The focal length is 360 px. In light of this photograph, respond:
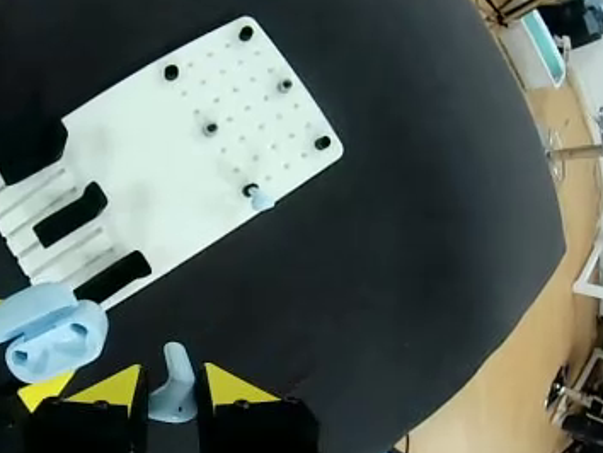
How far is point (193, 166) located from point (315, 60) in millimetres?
161

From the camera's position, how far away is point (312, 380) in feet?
1.094

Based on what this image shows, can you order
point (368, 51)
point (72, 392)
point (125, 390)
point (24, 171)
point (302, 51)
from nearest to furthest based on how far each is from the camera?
point (125, 390) → point (24, 171) → point (72, 392) → point (302, 51) → point (368, 51)

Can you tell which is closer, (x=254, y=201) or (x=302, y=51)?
(x=254, y=201)

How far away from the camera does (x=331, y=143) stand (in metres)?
0.325

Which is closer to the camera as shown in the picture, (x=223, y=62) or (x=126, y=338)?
(x=126, y=338)

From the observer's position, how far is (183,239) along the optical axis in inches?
10.99

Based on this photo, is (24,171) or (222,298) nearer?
(24,171)

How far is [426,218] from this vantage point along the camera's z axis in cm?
37.5

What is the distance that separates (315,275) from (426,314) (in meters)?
0.150

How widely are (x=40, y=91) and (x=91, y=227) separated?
0.444ft

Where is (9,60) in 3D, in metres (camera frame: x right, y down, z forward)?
(-0.250, -0.162, 0.222)

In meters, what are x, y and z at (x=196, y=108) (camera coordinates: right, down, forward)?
(-0.083, -0.100, 0.282)

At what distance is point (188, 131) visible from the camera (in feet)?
0.916

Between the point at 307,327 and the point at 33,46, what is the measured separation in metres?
0.368

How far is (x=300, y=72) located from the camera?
320mm

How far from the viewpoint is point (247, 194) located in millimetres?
294

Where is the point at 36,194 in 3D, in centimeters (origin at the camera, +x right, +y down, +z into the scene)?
(-20.9, -2.8, 23.2)

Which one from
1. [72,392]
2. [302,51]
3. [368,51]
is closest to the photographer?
[72,392]

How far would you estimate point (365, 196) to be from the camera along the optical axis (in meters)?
0.345

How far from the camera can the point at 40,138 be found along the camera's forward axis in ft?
0.695

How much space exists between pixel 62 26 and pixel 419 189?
38.7 centimetres

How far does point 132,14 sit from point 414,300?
15.67 inches
